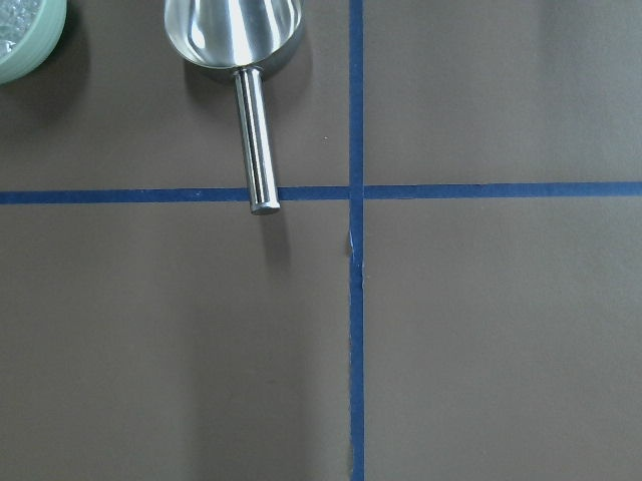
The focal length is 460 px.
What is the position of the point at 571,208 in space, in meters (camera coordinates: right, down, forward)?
(0.177, -0.021, 0.330)

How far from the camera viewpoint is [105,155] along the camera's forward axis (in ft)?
1.159

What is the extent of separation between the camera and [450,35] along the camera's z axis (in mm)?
339

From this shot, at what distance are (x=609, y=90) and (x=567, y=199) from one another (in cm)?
8.4

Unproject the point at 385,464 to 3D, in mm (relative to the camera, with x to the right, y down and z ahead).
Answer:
(46, 162, 333)

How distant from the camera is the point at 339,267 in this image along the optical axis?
0.339m

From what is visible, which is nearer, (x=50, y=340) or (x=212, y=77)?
(x=212, y=77)

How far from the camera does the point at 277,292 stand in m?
0.342

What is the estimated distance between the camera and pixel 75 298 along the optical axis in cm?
35.1

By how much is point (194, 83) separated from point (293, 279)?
166 mm

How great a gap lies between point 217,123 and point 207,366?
18.1 cm

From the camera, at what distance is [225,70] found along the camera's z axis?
30.2 cm

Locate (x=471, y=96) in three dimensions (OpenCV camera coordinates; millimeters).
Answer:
(109, -104, 337)

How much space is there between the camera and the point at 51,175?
0.355 metres

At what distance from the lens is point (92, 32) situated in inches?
14.04

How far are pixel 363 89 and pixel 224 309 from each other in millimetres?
192

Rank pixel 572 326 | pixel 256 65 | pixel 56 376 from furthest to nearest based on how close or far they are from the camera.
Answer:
pixel 56 376, pixel 572 326, pixel 256 65

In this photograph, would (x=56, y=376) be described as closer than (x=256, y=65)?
No

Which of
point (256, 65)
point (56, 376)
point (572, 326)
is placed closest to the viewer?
point (256, 65)

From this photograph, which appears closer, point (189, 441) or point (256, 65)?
point (256, 65)

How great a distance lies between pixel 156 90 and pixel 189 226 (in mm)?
107

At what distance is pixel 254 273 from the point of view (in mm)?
343

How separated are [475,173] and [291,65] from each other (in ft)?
0.517
